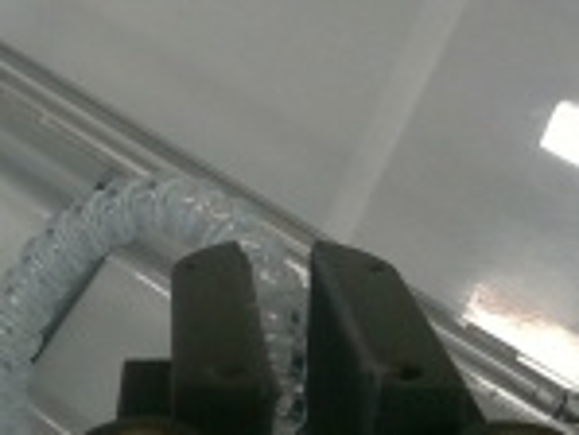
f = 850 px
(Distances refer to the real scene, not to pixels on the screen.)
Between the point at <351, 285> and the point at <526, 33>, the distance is 12.4 cm.
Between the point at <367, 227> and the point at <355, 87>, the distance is 3.3 cm.
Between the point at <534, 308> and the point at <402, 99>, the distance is 5.4 cm.
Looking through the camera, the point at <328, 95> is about 19.6 cm away.
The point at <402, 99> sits 19.5 cm from the camera.
